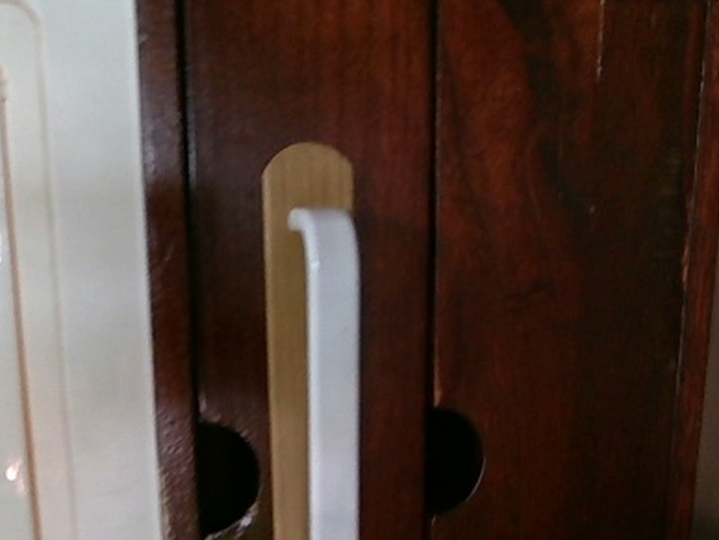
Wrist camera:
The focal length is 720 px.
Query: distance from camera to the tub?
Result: I can't see the tub here.
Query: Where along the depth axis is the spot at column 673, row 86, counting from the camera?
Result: Estimated at 25.6 centimetres.
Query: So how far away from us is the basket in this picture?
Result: No basket in view, so I can't say.
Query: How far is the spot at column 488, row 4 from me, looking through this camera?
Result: 23.5 centimetres or so.
